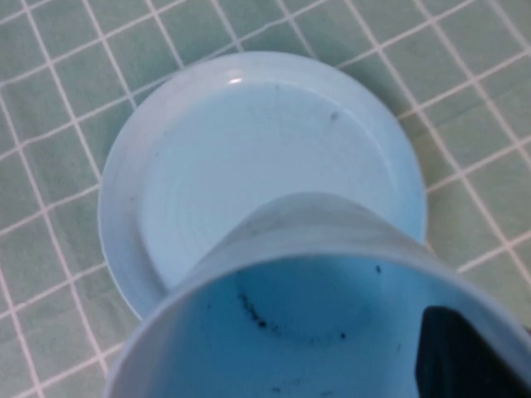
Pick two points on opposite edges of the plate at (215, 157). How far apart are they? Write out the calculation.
Physical span ≈ 20.3 cm
Edge pixels: (98, 210), (401, 129)
Span in pixels = √((401 - 98)² + (210 - 129)²) = 314 px
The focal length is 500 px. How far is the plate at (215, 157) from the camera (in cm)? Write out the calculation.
Depth = focal length · physical span / span in pixels = 500 · 20.3 / 314 = 32.3 cm
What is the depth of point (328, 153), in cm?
33.1
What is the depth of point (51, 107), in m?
0.361
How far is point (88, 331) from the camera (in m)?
0.318
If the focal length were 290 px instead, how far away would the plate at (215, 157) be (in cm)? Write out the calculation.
Depth = focal length · physical span / span in pixels = 290 · 20.3 / 314 = 18.7 cm
